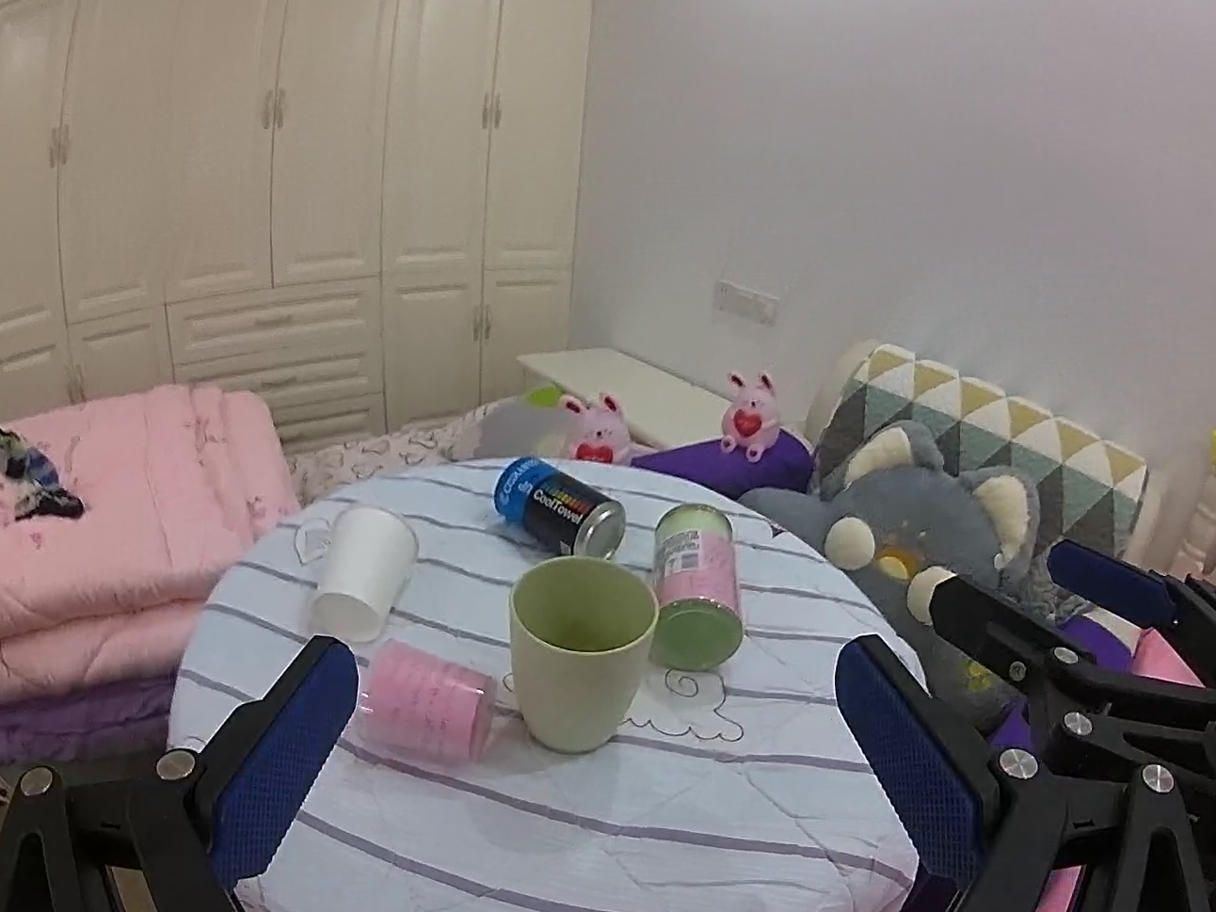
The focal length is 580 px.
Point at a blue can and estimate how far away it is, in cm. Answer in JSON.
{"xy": [560, 510], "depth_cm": 48.3}
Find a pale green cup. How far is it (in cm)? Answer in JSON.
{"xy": [582, 616], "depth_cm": 34.5}
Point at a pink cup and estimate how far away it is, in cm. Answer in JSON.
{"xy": [424, 706], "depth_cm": 28.6}
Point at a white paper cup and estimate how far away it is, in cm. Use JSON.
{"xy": [372, 549], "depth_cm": 39.9}
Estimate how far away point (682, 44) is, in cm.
148.2
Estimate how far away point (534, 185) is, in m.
2.05
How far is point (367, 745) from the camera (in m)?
0.30
